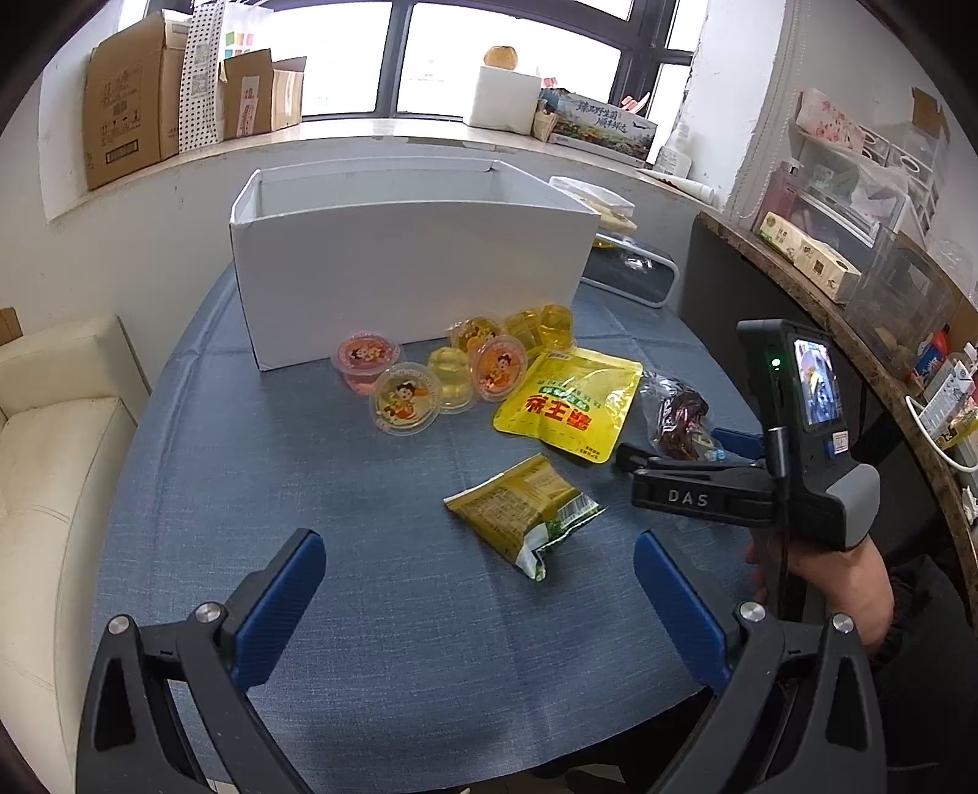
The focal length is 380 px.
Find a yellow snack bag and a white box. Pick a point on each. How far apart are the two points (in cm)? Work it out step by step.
Yellow snack bag: at (572, 400), depth ≈ 25.1 cm
White box: at (398, 249), depth ≈ 22.9 cm
Offset in the image plane ≈ 15.5 cm
Depth offset = 25.1 - 22.9 = 2.2 cm
Straight-line distance = √(offset in the image plane² + depth offset²) = √(15.5² + 2.2²) = 15.7 cm
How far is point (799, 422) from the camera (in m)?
0.125
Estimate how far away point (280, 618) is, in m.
0.074
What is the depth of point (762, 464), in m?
0.165
